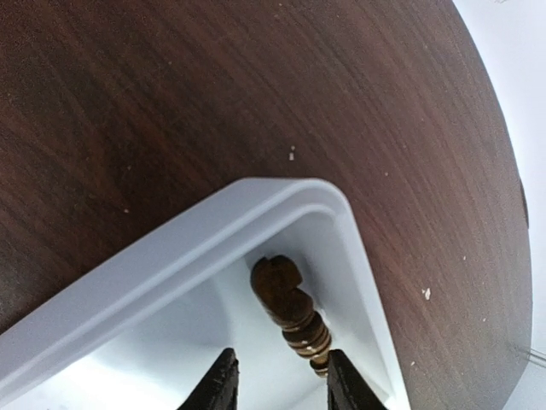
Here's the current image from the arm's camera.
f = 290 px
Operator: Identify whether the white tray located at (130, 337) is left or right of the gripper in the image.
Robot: Left
